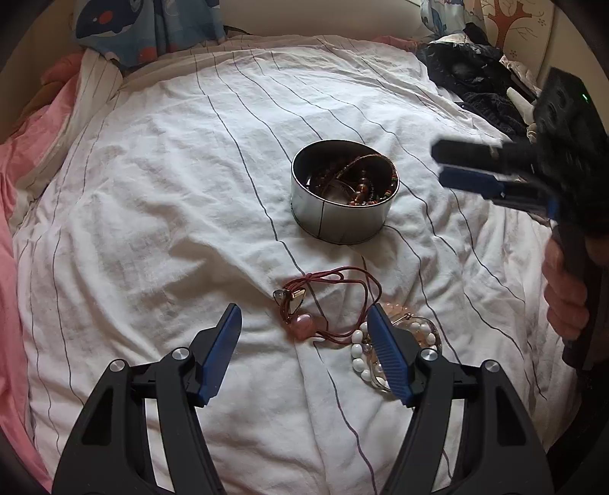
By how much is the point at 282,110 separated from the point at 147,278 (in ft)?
1.064

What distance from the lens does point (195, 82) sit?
1.362 feet

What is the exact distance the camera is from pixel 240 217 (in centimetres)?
18.9

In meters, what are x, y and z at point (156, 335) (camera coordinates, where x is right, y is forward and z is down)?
(-0.100, 0.131, 0.060)

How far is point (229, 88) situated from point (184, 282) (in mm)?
430

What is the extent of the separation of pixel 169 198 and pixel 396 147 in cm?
27.9

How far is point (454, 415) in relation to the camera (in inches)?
4.25

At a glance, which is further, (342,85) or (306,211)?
(342,85)

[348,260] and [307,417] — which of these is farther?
[348,260]

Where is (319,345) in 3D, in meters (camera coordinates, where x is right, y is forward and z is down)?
(0.011, 0.146, 0.064)

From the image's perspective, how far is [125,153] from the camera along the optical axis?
9.52 inches

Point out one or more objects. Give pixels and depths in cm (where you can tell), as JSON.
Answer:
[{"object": "white bead bracelet", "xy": [358, 342]}, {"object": "bedsheet", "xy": [152, 213], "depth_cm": 17.4}, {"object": "metal clasp", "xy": [289, 294], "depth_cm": 14.8}, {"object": "red cord necklace", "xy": [335, 289]}, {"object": "metal tin", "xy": [342, 221], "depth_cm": 18.1}]

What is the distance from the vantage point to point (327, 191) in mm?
224

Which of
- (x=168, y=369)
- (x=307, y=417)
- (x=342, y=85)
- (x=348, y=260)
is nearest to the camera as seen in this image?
(x=168, y=369)

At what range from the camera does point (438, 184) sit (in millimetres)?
236

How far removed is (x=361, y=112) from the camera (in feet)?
1.095

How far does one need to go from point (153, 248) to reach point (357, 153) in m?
0.209

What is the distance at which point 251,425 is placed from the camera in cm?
10.5
